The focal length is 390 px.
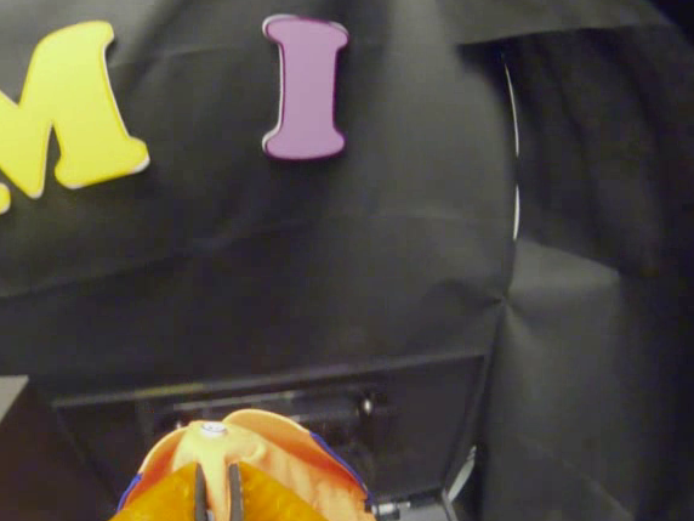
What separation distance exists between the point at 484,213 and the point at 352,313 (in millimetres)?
342

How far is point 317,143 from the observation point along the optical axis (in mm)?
623

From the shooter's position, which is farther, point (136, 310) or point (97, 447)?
point (136, 310)

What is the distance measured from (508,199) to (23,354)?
96.9 cm

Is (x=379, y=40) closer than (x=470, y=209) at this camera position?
Yes

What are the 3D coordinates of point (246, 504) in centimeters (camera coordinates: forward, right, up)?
(9.4, -2.5, -8.5)

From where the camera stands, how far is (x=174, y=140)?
52.3 centimetres

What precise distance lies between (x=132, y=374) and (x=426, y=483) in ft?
1.947

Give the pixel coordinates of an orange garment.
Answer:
(312, 486)

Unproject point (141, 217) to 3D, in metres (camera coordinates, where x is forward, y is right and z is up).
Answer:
(0.550, -0.314, 0.085)

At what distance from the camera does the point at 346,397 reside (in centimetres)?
27.7

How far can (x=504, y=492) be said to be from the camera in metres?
0.678

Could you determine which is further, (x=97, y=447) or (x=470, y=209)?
(x=470, y=209)

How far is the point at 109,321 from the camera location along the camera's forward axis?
1.928ft

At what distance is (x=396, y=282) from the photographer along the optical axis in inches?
29.22

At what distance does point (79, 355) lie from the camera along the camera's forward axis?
1.915 feet

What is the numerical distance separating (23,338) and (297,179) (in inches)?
23.84

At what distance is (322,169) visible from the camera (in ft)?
2.140
